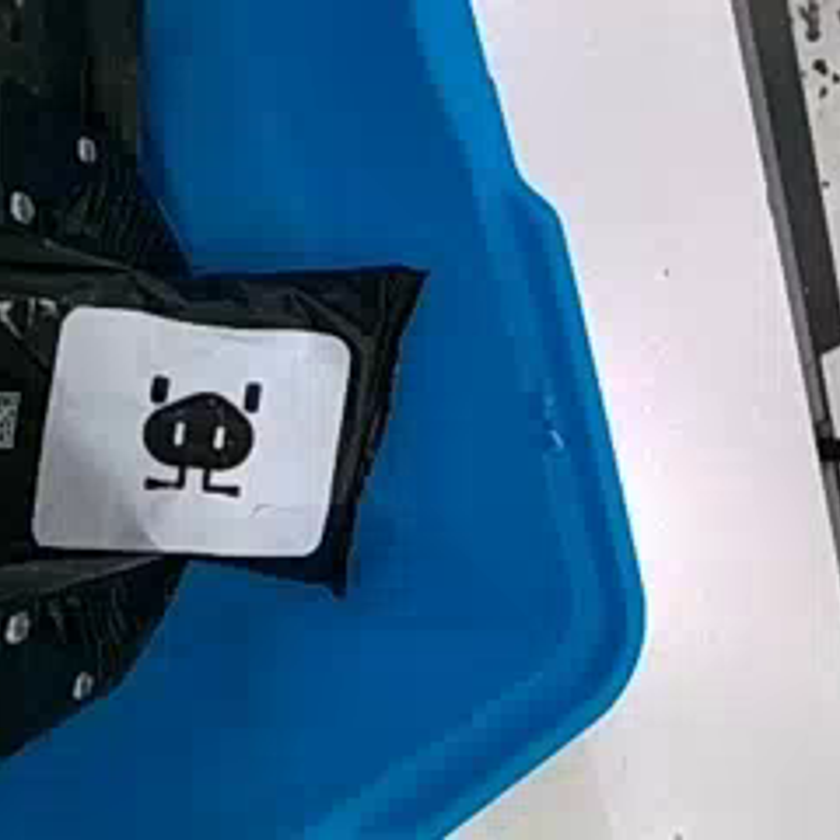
1. Before I do anything, I need to know how wide the white label @ 197,411 is. In inches, please.
Approximately 2.4 inches.
2. How far off is the white label @ 197,411 from whoever took this picture? In inches, please.
Approximately 6.4 inches.
